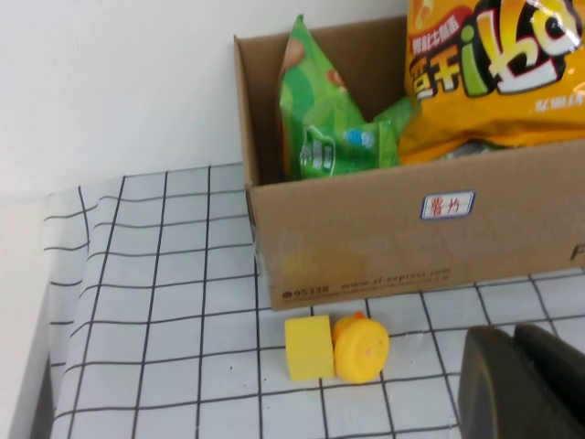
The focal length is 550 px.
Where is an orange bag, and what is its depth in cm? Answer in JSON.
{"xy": [496, 66], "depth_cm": 39.0}
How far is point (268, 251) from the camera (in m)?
0.419
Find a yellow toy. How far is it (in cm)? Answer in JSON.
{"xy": [307, 334], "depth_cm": 42.9}
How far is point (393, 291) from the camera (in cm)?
48.3
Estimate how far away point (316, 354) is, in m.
0.418
